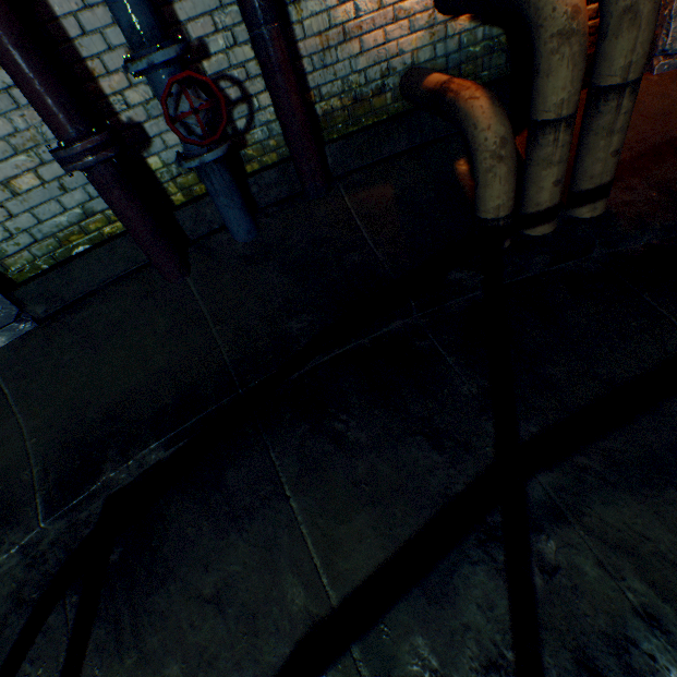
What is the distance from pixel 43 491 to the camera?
182 centimetres

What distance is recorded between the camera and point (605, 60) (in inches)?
64.7

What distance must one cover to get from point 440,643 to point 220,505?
1035mm

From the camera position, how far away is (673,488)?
4.02 feet

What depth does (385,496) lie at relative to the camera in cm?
147

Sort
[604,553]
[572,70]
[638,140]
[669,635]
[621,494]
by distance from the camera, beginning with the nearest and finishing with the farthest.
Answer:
[669,635] < [604,553] < [621,494] < [572,70] < [638,140]

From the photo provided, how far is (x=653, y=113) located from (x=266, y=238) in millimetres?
2885

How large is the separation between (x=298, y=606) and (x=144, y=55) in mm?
2669

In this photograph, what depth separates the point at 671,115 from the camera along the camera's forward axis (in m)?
2.41

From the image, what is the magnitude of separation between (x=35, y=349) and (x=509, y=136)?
315 centimetres

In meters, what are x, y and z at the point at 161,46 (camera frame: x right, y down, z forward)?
(-0.91, -1.50, 1.78)

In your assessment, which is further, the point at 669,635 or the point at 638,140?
the point at 638,140

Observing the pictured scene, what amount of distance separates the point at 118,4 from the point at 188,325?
1692mm

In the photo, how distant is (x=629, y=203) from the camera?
214 cm

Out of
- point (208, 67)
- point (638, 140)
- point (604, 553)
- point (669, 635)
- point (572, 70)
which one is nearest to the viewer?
point (669, 635)

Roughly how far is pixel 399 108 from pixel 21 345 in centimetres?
319

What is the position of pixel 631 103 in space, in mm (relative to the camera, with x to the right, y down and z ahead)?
(1465, -1175, 1738)

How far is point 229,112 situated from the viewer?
241 centimetres

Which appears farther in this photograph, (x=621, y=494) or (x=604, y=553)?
(x=621, y=494)

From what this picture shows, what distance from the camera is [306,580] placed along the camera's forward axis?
133cm

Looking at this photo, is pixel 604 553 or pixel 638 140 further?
pixel 638 140

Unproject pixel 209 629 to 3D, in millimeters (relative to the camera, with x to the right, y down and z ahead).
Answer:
(-480, 1086, 1307)

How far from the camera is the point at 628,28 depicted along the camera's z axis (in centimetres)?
154
